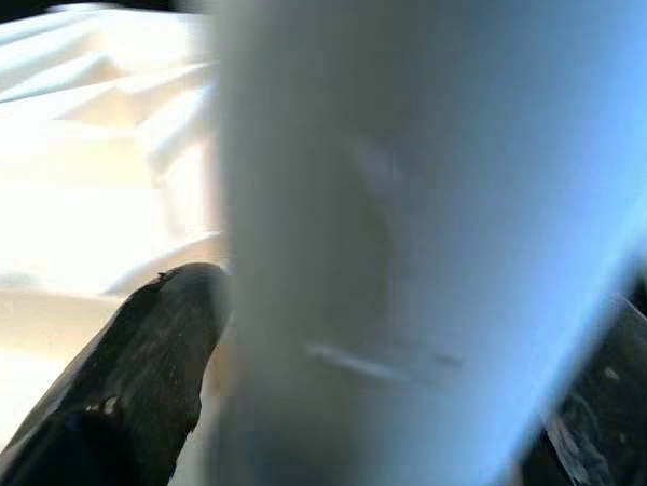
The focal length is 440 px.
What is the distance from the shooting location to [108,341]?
6.3 cm

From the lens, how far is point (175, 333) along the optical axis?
0.228ft

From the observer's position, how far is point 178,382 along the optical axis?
72mm

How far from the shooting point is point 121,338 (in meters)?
0.06

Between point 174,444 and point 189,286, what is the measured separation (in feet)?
0.09

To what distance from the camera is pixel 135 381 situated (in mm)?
61

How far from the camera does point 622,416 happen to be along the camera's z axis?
6.7 cm

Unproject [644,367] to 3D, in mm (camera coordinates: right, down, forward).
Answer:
(46, 18, 61)

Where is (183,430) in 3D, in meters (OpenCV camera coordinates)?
(-0.026, 0.034, 0.080)

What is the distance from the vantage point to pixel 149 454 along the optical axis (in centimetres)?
6.7

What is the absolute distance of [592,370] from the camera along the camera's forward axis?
6.3cm

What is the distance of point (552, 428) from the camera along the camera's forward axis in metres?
0.07

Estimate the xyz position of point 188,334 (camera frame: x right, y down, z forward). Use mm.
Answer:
(-22, 15, 72)
